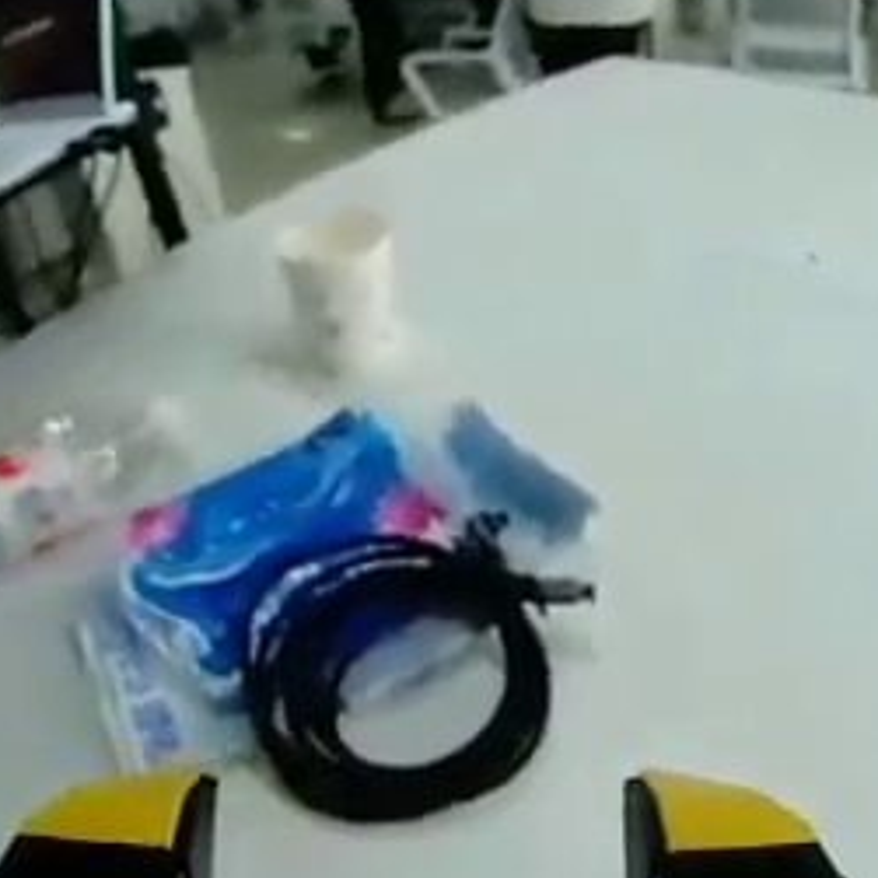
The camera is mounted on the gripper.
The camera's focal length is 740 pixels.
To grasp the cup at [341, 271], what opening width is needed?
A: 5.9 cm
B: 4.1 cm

A

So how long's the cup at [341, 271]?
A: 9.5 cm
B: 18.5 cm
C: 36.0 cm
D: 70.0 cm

A

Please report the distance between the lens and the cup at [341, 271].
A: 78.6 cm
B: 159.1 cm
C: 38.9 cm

C

